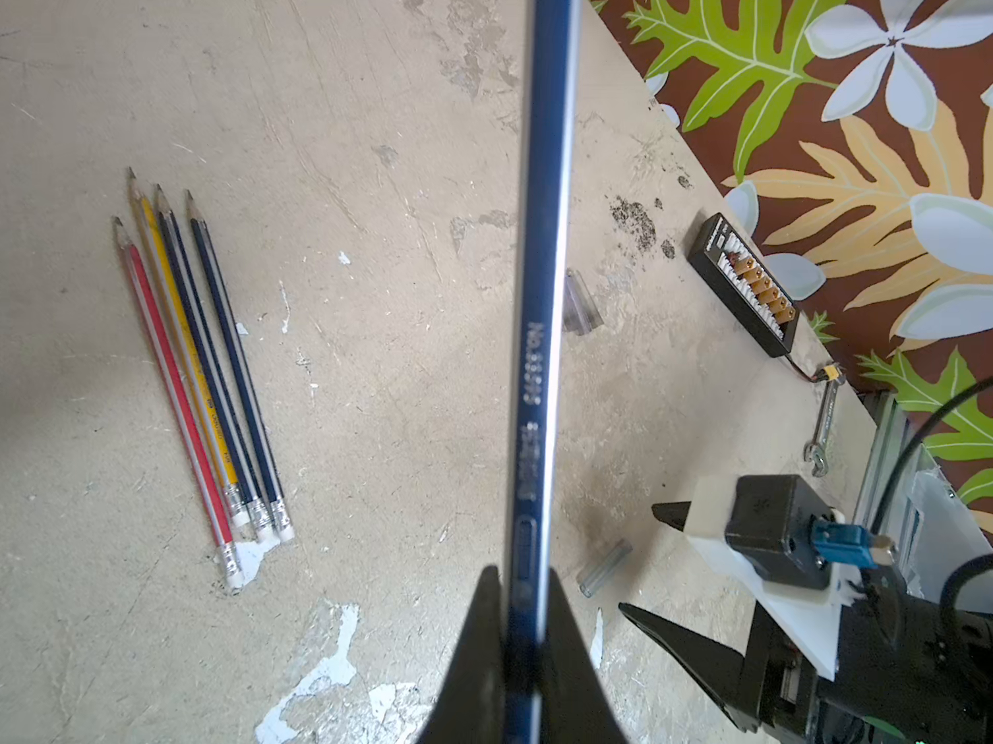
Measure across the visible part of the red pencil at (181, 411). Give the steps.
Actual size ≈ 18.4 cm
Edges: (122, 223), (238, 588)
Size in pixels = sqrt((238 - 122)^2 + (588 - 223)^2) = 383 px
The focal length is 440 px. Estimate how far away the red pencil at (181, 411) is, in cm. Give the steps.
Depth = focal length * actual size / size in pixels = 440 * 18.4 / 383 = 21.1 cm
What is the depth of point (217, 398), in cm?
22.7
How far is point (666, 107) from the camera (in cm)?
57.6
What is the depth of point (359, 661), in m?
0.228
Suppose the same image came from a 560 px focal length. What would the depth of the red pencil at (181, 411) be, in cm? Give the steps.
Depth = focal length * actual size / size in pixels = 560 * 18.4 / 383 = 26.9 cm
